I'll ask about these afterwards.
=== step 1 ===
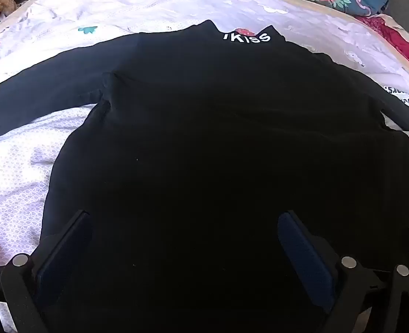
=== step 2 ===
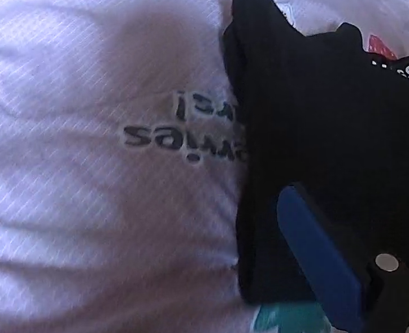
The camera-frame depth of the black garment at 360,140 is 262 millimeters.
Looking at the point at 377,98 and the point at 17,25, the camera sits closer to the point at 17,25.
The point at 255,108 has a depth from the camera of 225 millimeters.
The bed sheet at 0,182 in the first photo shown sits 154 millimeters from the camera.
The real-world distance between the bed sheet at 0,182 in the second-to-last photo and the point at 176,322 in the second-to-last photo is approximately 202 millimeters.
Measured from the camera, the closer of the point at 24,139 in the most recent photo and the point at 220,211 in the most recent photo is the point at 24,139 in the most recent photo.
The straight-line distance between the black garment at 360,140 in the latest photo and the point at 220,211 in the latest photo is 136 millimeters.
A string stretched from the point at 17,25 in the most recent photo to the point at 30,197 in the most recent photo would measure 125 millimeters.
